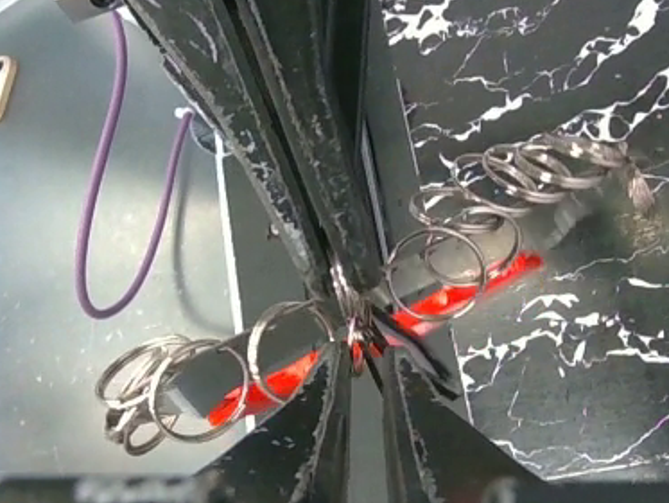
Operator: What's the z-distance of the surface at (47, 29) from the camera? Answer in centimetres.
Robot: 76.8 cm
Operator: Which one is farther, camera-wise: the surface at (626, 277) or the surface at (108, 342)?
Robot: the surface at (108, 342)
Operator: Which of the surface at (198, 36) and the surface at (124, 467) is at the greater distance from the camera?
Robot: the surface at (124, 467)
